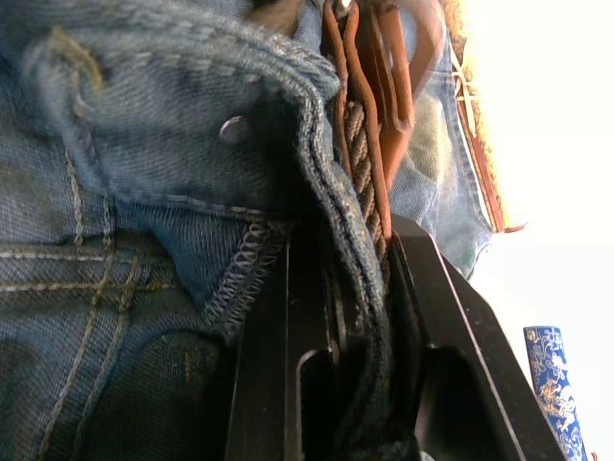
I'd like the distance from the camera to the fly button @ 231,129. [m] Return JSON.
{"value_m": 0.068}

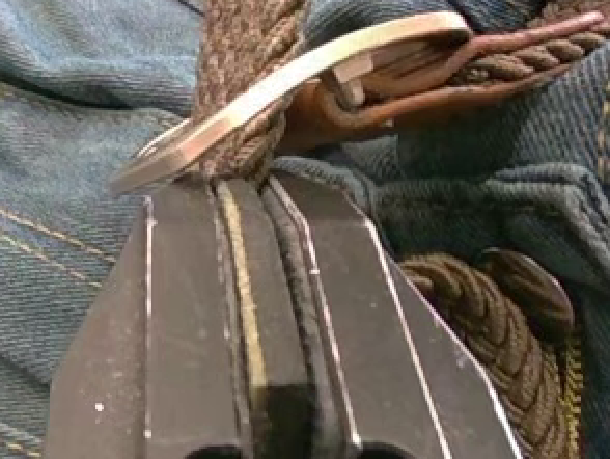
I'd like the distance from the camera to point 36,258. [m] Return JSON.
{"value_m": 0.153}

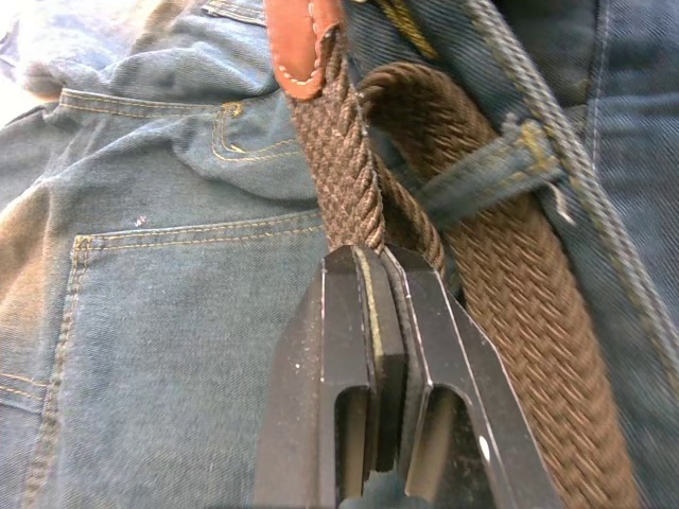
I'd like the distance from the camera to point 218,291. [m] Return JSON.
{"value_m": 0.186}

